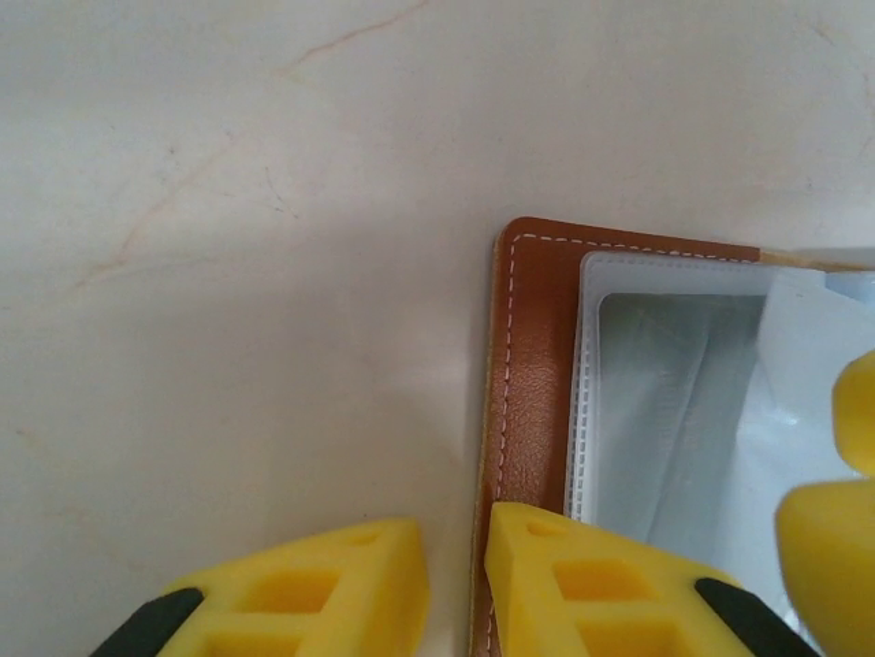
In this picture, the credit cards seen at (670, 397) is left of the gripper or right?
right
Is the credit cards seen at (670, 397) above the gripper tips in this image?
yes
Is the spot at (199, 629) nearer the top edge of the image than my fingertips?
no
